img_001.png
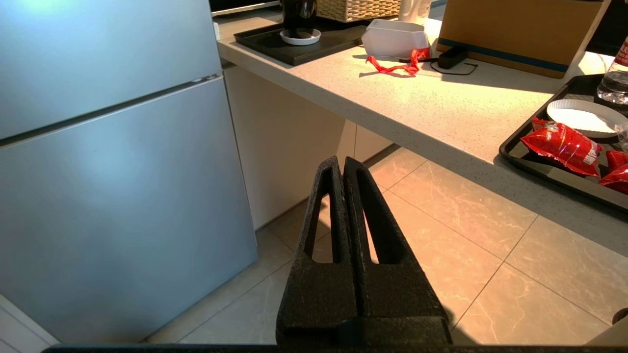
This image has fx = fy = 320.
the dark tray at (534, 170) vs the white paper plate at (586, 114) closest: the dark tray
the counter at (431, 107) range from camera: 56.1cm
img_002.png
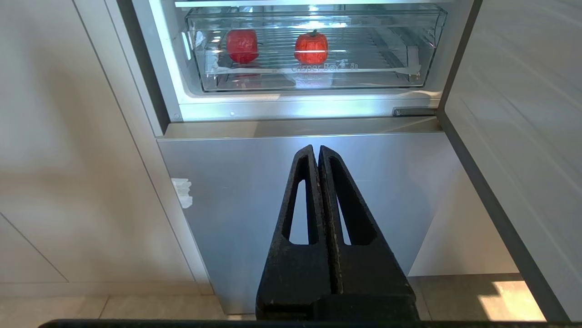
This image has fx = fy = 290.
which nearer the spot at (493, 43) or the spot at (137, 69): the spot at (493, 43)
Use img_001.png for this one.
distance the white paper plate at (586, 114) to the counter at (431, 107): 25.9cm
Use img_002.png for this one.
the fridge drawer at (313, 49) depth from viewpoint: 61.2cm
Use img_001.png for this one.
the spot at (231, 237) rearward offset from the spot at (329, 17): 21.2cm
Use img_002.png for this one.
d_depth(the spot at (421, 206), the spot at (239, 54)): 13.1cm
